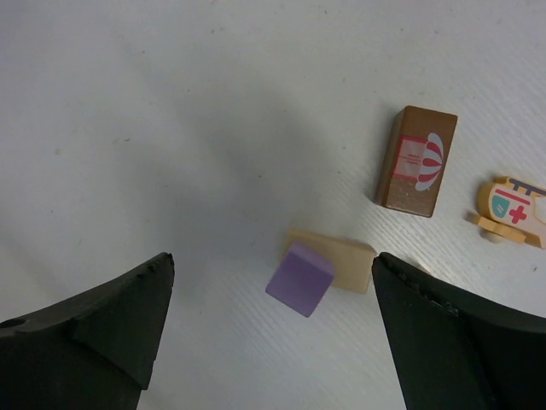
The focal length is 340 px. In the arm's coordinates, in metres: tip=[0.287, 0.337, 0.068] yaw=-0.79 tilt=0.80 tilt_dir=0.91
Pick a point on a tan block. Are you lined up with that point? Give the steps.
Tan block: at (351, 256)
Spot straight below the gripper: (288, 237)
Offset right in the image: about 0.042 m
Offset up in the image: about -0.013 m
Image right, in the arm's axes = (cos(yaw), sin(yaw)) = (cos(-0.79), sin(-0.79)) = (0.704, -0.710)
Image up, in the arm's axes = (-sin(yaw), cos(yaw)) = (0.710, 0.704)
Move = offset right * image right + offset up * image up = 0.042 * (0.704, -0.710) + (-0.013) * (0.710, 0.704) = (0.020, -0.039) m
Goal = tip + move = (0.287, 0.337) + (0.020, -0.039) = (0.307, 0.298) m
Distance to move = sqrt(0.020^2 + (-0.039)^2) = 0.044 m
Lined up (within 0.02 m)? 0.044 >= 0.02, so no
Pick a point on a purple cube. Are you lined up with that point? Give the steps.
Purple cube: at (302, 279)
Spot straight below the gripper: (288, 237)
Offset right in the image: about 0.011 m
Offset up in the image: about -0.020 m
Image right, in the arm's axes = (cos(yaw), sin(yaw)) = (cos(-0.79), sin(-0.79)) = (0.704, -0.710)
Image up, in the arm's axes = (-sin(yaw), cos(yaw)) = (0.710, 0.704)
Move = offset right * image right + offset up * image up = 0.011 * (0.704, -0.710) + (-0.020) * (0.710, 0.704) = (-0.006, -0.022) m
Goal = tip + move = (0.287, 0.337) + (-0.006, -0.022) = (0.281, 0.315) m
Distance to move = sqrt((-0.006)^2 + (-0.022)^2) = 0.023 m
Lined up (within 0.02 m)? 0.023 >= 0.02, so no
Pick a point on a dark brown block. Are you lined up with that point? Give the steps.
Dark brown block: at (421, 134)
Spot straight below the gripper: (288, 237)
Offset right in the image: about 0.078 m
Offset up in the image: about 0.062 m
Image right, in the arm's axes = (cos(yaw), sin(yaw)) = (cos(-0.79), sin(-0.79)) = (0.704, -0.710)
Image up, in the arm's axes = (-sin(yaw), cos(yaw)) = (0.710, 0.704)
Move = offset right * image right + offset up * image up = 0.078 * (0.704, -0.710) + 0.062 * (0.710, 0.704) = (0.099, -0.012) m
Goal = tip + move = (0.287, 0.337) + (0.099, -0.012) = (0.386, 0.325) m
Distance to move = sqrt(0.099^2 + (-0.012)^2) = 0.100 m
Lined up (within 0.02 m)? 0.100 >= 0.02, so no
